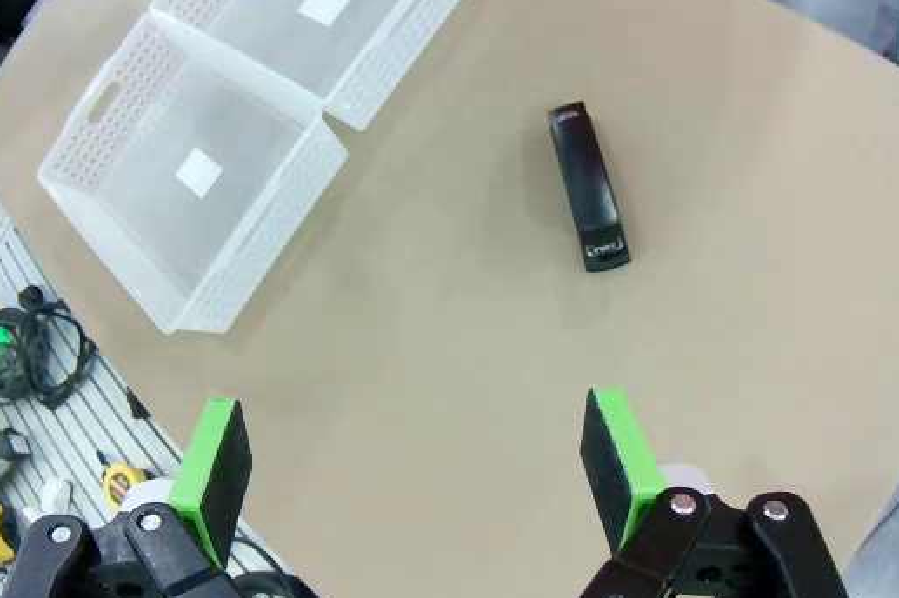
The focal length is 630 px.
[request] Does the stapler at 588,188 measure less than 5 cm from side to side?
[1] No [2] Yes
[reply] [2]
